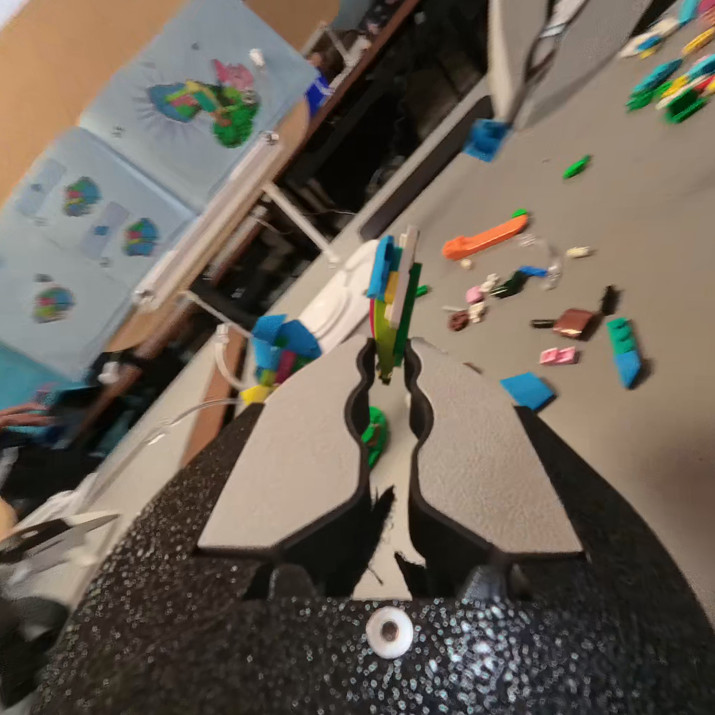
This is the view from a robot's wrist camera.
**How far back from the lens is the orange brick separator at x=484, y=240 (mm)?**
approx. 299 millimeters

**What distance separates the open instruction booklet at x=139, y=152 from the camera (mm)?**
approx. 371 millimeters

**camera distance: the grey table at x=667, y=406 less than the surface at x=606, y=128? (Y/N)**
Y

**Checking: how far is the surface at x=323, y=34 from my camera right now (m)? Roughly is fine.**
approx. 1.43 meters

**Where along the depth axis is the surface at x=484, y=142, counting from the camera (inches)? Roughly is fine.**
approx. 8 inches

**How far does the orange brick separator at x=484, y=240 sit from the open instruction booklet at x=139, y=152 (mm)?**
approx. 322 millimeters

